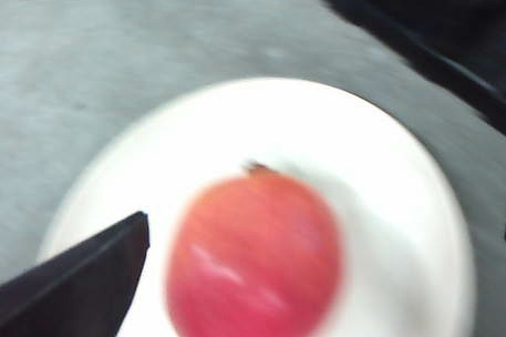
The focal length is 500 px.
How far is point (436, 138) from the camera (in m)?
0.28
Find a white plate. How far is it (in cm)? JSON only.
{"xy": [401, 317], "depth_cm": 23.6}
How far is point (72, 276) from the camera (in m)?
0.09
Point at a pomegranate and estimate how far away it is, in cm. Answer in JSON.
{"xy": [254, 276], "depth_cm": 18.7}
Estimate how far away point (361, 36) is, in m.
0.31
